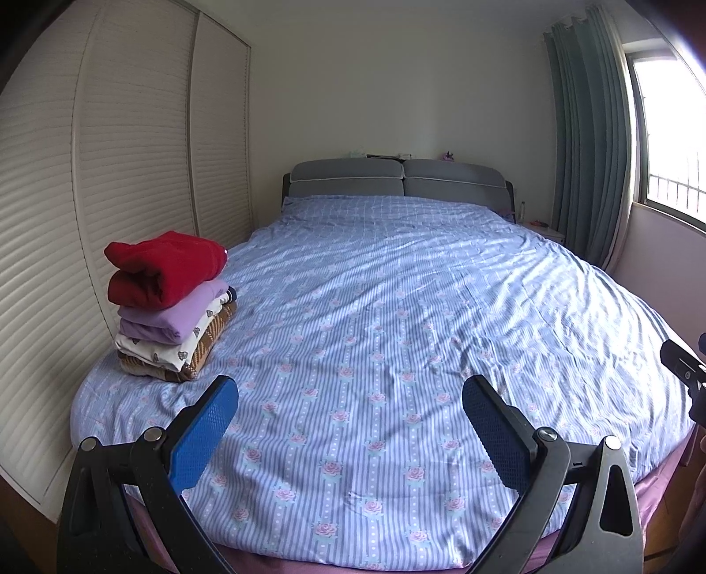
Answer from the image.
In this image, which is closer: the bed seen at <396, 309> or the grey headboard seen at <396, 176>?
bed
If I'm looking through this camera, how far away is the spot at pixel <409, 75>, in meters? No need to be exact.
1.73
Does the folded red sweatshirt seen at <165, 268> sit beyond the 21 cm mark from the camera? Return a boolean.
true
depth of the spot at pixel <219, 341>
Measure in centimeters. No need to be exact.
51
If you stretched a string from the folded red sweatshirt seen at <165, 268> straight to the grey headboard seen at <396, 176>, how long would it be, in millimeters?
1948
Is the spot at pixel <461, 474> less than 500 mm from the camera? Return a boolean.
true
